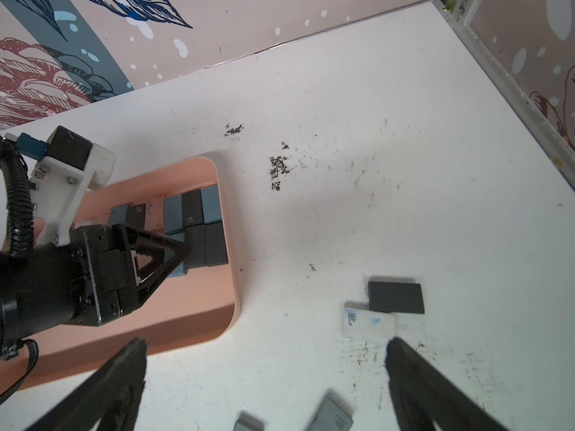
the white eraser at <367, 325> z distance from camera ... 22.0 cm
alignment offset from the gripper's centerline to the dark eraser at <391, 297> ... right: 11.5 cm, down: 7.8 cm
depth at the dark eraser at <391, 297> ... 22.5 cm
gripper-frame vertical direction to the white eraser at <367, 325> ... down
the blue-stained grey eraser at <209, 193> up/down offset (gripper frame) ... down: 2.5 cm
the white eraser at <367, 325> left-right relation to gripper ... right
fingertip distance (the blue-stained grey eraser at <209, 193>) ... 22.7 cm
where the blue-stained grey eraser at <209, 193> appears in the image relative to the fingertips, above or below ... above
